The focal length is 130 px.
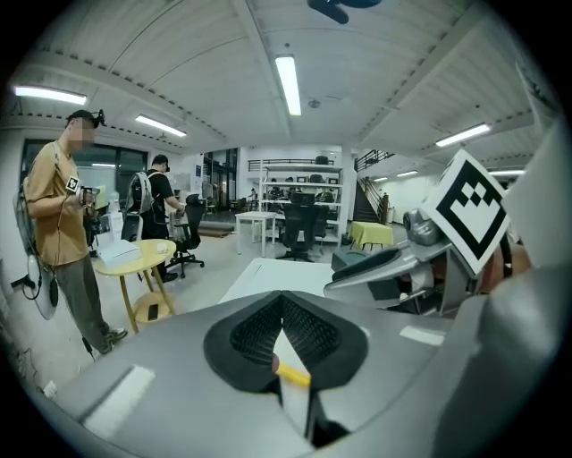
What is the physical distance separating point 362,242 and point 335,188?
1597 millimetres

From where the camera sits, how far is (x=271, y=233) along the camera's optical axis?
348.9 centimetres

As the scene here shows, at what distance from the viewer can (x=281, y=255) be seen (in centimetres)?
257.0

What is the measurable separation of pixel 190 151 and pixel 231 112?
8.583ft

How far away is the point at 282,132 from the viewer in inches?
128.44

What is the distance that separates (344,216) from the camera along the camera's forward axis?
327.4 centimetres

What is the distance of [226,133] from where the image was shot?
3175 millimetres

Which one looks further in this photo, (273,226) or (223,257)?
(273,226)

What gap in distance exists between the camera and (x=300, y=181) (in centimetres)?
313.5

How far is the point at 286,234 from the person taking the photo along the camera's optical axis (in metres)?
1.961

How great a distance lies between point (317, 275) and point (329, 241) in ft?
10.477

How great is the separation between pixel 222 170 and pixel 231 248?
421.7 centimetres

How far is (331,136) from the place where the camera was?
3.095 meters

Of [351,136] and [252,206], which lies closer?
[351,136]

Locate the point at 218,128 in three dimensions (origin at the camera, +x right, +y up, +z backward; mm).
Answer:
(-1643, 2546, -2827)

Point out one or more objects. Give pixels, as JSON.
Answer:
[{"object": "yellow handle", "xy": [292, 375]}, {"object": "person", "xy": [59, 224]}]

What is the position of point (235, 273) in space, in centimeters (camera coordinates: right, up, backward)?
(-69.2, -68.3, -187.6)
